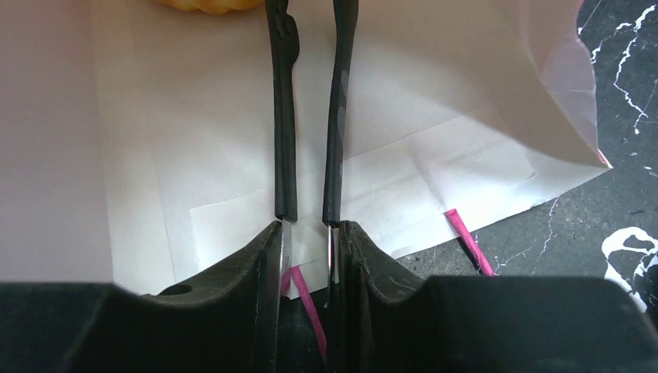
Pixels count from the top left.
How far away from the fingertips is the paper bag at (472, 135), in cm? Roughly 8.8 cm.
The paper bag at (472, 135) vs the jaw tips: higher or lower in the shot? Higher.
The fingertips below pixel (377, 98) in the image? Yes.
